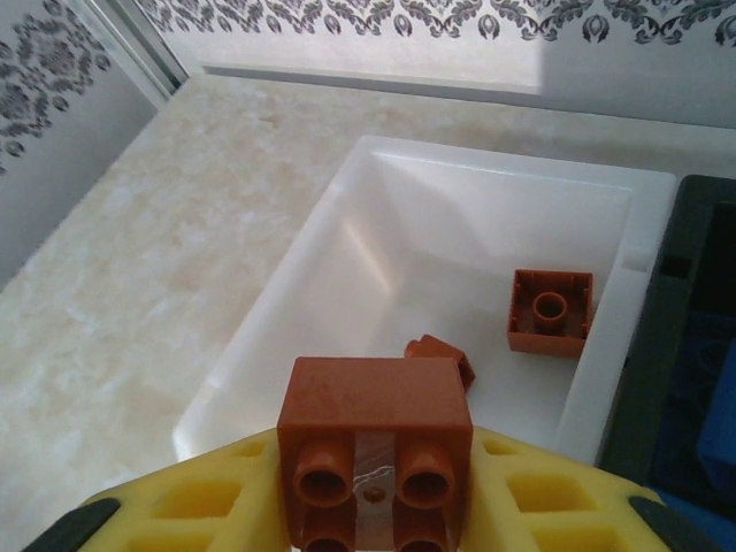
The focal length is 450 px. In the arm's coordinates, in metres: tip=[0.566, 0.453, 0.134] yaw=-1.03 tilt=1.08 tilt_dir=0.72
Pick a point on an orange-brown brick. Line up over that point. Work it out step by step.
Orange-brown brick: at (374, 414)
Going straight down, the gripper lands at: (371, 451)
Gap right in the picture ≈ 0.007 m
Gap up in the picture ≈ 0.000 m
Picture right, in the arm's axes = (cos(yaw), sin(yaw)) = (cos(-1.03), sin(-1.03)) = (0.515, -0.857)
Picture up, in the arm's axes = (-sin(yaw), cos(yaw)) = (0.857, 0.515)
Move = gap right × picture right + gap up × picture up = 0.007 × (0.515, -0.857) + 0.000 × (0.857, 0.515) = (0.004, -0.006) m
Target = tip + move = (0.566, 0.453) + (0.004, -0.006) = (0.570, 0.447) m
Length of the move = √(0.004² + (-0.006)²) = 0.007 m
Lined up to begin with (within 0.02 m)? 0.007 < 0.02, so yes
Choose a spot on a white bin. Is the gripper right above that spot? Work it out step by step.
White bin: at (288, 270)
Going straight down, the gripper lands at: (371, 451)
Gap right in the picture ≈ -0.044 m
Gap up in the picture ≈ 0.079 m
Picture right, in the arm's axes = (cos(yaw), sin(yaw)) = (cos(-1.03), sin(-1.03)) = (0.515, -0.857)
Picture up, in the arm's axes = (-sin(yaw), cos(yaw)) = (0.857, 0.515)
Move = gap right × picture right + gap up × picture up = -0.044 × (0.515, -0.857) + 0.079 × (0.857, 0.515) = (0.045, 0.078) m
Target = tip + move = (0.566, 0.453) + (0.045, 0.078) = (0.611, 0.531) m
Length of the move = √(0.045² + 0.078²) = 0.090 m
Lined up (within 0.02 m)? 0.090 ≥ 0.02, so no
